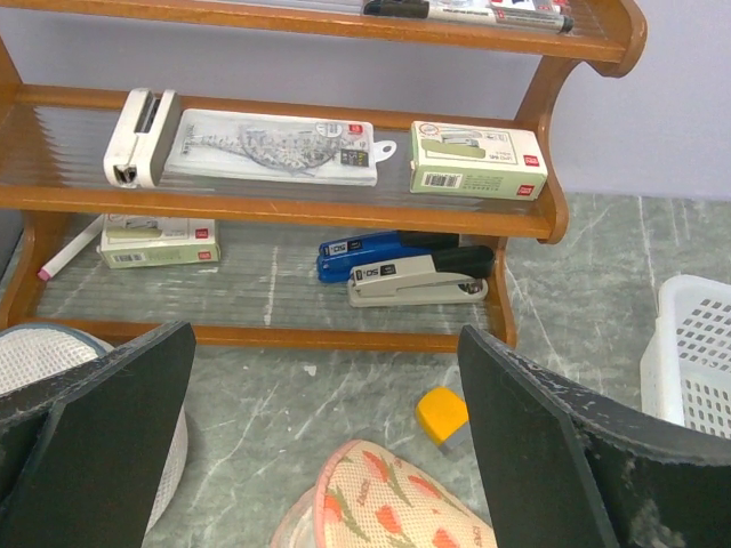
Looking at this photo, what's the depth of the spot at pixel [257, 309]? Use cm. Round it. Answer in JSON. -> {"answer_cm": 51}
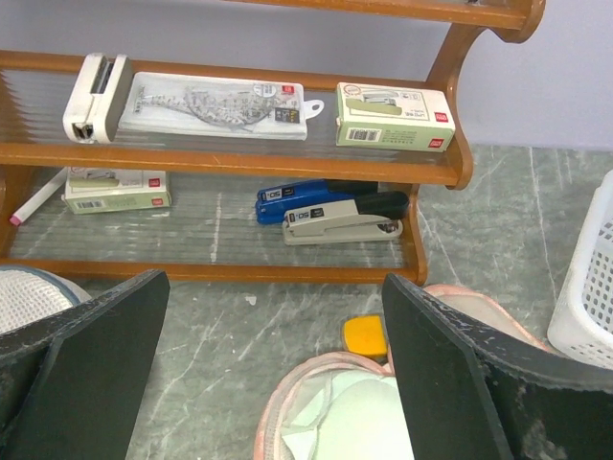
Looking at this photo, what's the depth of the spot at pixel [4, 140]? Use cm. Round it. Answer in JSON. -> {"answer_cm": 35}
